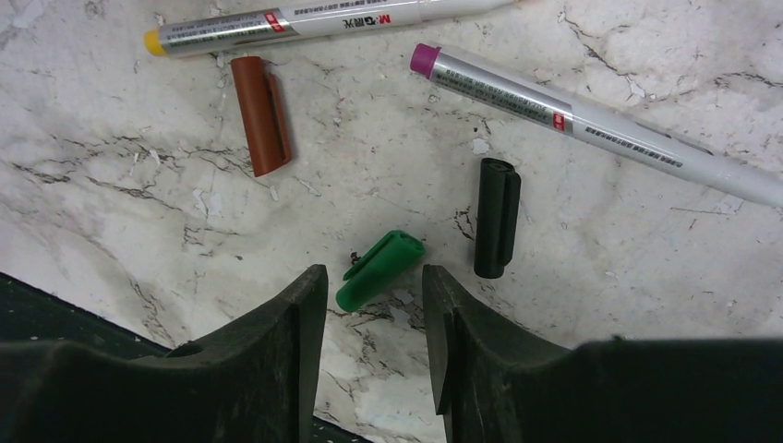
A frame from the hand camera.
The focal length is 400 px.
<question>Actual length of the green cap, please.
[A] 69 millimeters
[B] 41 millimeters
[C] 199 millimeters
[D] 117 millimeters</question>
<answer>[B]</answer>
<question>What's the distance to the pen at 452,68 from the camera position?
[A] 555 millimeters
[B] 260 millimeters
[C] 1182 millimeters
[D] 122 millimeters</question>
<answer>[D]</answer>
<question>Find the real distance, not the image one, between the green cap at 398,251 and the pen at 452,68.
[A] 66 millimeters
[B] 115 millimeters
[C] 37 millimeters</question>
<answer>[A]</answer>
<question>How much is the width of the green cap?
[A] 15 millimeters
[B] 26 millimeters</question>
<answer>[A]</answer>
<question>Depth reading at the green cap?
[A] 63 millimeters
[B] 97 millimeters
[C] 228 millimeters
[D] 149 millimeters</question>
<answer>[D]</answer>
